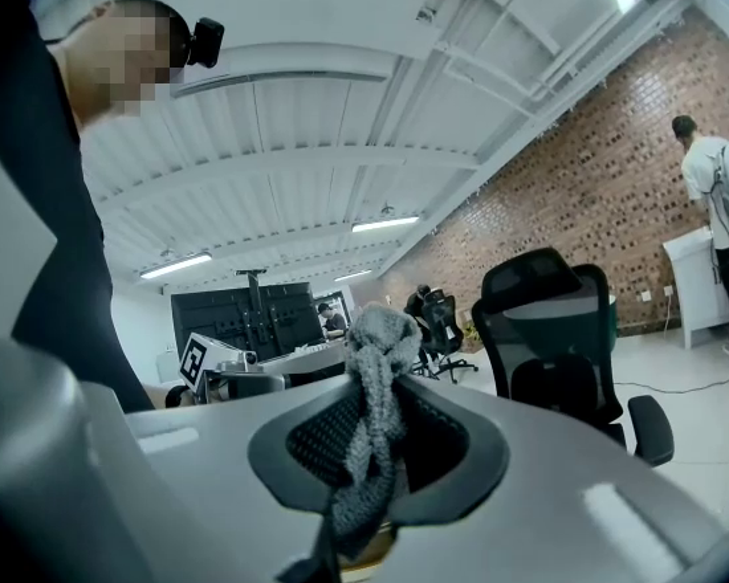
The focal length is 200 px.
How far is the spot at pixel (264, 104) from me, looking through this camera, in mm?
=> 1091
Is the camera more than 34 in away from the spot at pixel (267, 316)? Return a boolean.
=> True
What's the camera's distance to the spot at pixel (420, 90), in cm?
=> 124.7
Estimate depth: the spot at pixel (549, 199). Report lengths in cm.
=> 160.2
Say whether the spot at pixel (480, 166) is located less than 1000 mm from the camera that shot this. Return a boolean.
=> False
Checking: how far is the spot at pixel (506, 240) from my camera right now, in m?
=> 2.317
